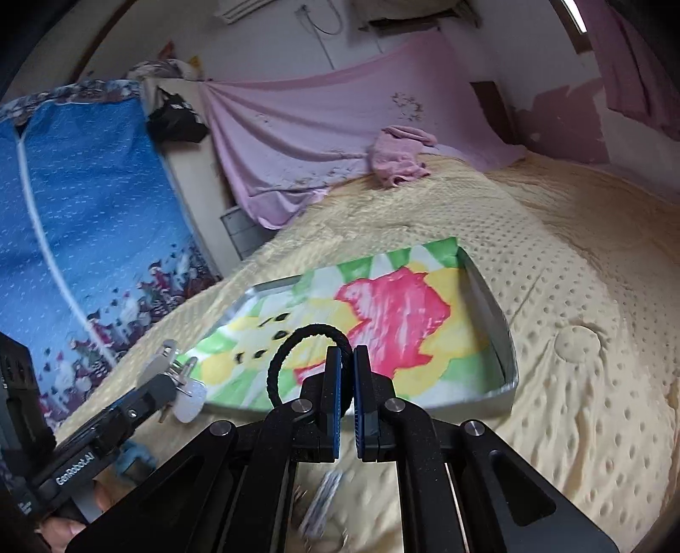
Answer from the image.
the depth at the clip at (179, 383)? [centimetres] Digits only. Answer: 15.1
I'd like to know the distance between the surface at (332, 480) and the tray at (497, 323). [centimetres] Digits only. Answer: 18.1
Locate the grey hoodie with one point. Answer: Not in view.
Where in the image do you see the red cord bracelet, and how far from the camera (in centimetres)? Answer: Not in view.
